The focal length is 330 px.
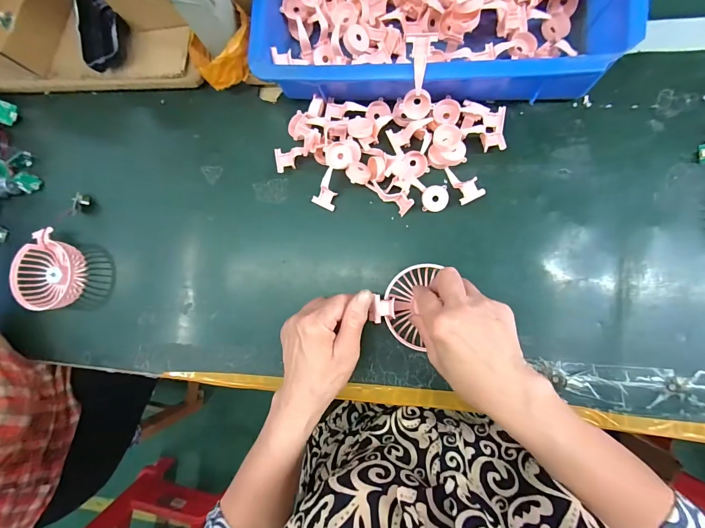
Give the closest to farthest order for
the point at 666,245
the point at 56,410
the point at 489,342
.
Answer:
the point at 489,342 → the point at 666,245 → the point at 56,410

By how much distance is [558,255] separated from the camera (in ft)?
1.19

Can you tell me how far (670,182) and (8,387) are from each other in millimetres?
784

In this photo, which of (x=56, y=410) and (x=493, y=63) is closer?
(x=493, y=63)

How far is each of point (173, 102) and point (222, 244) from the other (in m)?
0.21

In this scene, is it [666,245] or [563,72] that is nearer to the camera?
[563,72]

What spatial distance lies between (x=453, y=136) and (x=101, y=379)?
0.78 m

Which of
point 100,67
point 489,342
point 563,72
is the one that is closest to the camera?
point 489,342

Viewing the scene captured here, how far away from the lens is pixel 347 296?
0.34m

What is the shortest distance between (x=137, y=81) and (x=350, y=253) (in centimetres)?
36.5

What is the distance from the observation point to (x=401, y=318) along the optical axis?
37.5 centimetres

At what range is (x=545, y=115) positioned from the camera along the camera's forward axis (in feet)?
1.22

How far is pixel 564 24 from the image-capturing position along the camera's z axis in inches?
14.12

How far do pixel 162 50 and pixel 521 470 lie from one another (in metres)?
0.61

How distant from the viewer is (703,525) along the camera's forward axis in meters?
0.26

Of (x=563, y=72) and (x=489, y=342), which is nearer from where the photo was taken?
(x=489, y=342)

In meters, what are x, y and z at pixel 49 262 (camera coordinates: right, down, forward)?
(-0.405, -0.003, 0.446)

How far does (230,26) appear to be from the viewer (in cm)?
37.3

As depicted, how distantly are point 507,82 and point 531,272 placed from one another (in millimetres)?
207

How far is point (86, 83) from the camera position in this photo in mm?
452

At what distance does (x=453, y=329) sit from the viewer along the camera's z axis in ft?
0.90

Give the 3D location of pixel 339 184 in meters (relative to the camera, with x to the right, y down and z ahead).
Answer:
(-0.015, -0.094, 0.395)

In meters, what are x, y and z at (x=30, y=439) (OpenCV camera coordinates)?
(-0.547, 0.298, 0.568)
